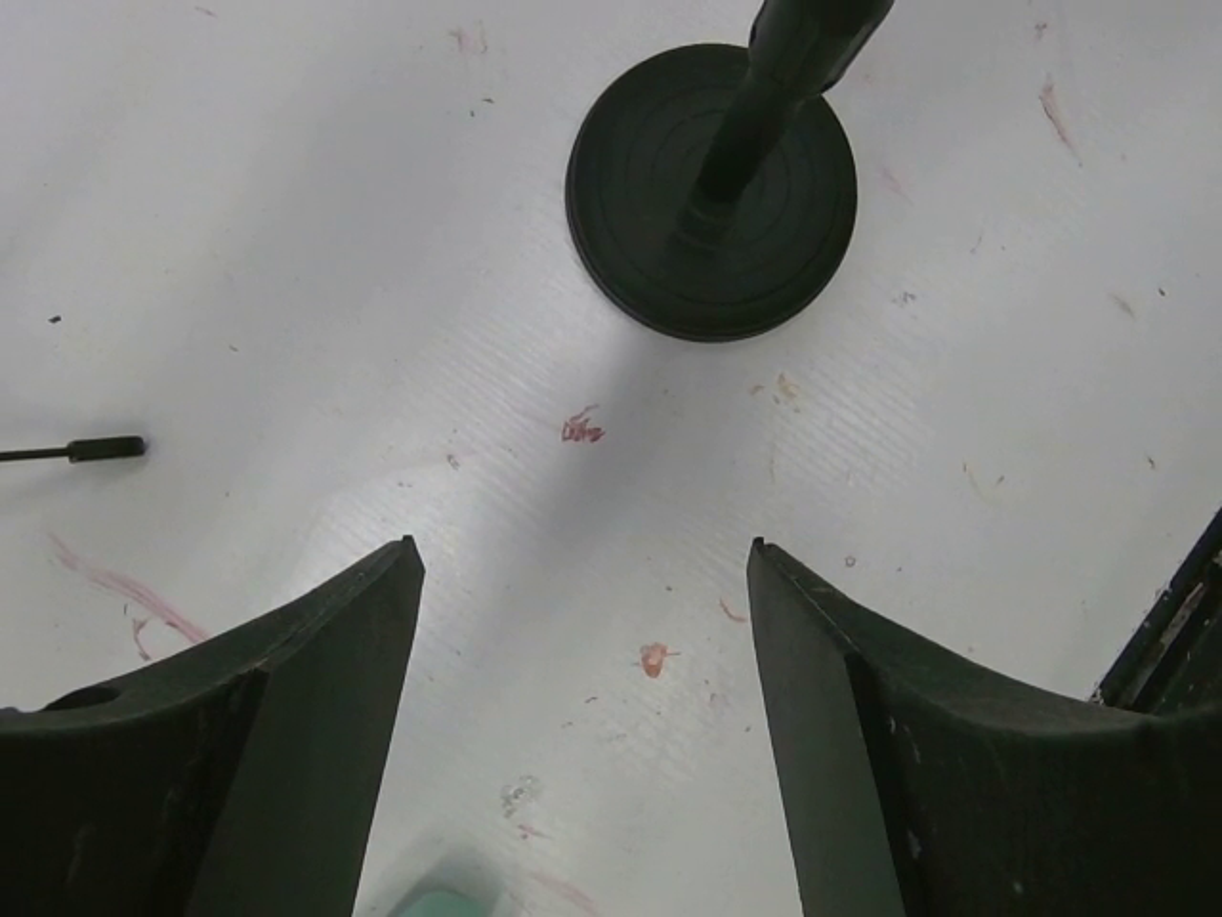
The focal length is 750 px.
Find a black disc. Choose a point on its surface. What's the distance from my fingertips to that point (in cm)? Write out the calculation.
Where the fingertips would meet: pixel (583, 562), depth: about 14.9 cm
Black disc: pixel (694, 287), depth: about 28.1 cm
Ahead = object depth - fingertip depth = 28.1 - 14.9 = 13.2 cm
Right of the fingertips: about 3.6 cm
Down from the fingertips: about -8.6 cm
Straight-line distance = sqrt(ahead^2 + right^2 + down^2) = sqrt(13.2^2 + 3.6^2 + (-8.6)^2) = 16.2 cm
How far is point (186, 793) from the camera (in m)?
0.068
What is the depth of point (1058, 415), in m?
0.302
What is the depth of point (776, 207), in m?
0.283
